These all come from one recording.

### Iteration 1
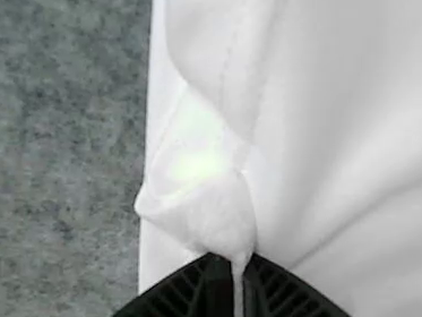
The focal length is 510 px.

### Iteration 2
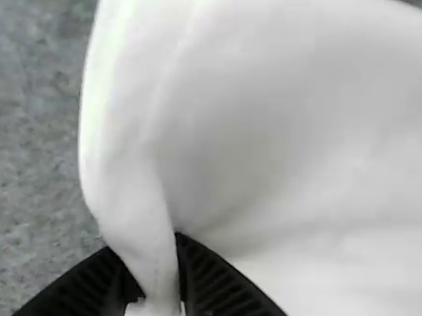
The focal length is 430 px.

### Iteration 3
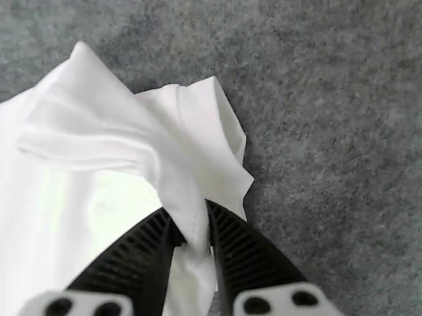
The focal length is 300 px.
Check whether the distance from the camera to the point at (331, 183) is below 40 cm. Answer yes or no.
yes

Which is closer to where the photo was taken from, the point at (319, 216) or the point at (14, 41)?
Comparing the point at (319, 216) and the point at (14, 41), the smaller distance from the camera belongs to the point at (14, 41).

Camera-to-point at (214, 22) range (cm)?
In this image, the depth of the point at (214, 22) is roughly 14.8 cm.

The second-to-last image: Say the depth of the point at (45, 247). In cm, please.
The camera depth at the point at (45, 247) is 9.6 cm.

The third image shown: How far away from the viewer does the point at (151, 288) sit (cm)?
The point at (151, 288) is at a depth of 8.3 cm.

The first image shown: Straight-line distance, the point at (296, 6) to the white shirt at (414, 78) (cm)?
Taking depth into account, the point at (296, 6) and the white shirt at (414, 78) are 3.0 cm apart.

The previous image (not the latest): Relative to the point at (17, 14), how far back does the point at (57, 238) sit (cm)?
The depth of the point at (57, 238) exceeds that of the point at (17, 14) by 3.2 cm.

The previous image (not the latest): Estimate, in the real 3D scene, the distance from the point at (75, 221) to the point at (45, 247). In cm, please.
A straight line from the point at (75, 221) to the point at (45, 247) would be 1.1 cm long.

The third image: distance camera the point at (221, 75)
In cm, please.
The point at (221, 75) has a depth from the camera of 15.4 cm.

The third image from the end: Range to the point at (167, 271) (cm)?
In camera coordinates, the point at (167, 271) has a depth of 12.3 cm.

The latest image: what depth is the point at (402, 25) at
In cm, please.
The depth of the point at (402, 25) is 15.0 cm.

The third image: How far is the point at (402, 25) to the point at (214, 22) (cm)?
Measured in 3D, the distance from the point at (402, 25) to the point at (214, 22) is 9.5 cm.

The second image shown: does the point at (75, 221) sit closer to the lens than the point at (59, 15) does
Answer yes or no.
no

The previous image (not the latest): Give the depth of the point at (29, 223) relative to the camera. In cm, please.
The distance from the camera to the point at (29, 223) is 9.1 cm.

